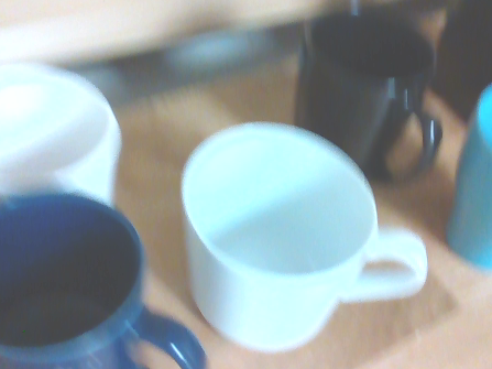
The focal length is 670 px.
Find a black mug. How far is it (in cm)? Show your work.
Location: (368, 63)
Edge pixels: (364, 173), (376, 12)
Apparent size = √((376 − 364)² + (173 − 12)²) = 161 px
Real size ≈ 10.6 cm
Depth = focal length × real size / apparent size = 670 × 10.6 / 161 = 44.1 cm
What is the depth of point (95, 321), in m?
0.365
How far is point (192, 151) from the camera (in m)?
0.469
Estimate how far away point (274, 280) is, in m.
0.317
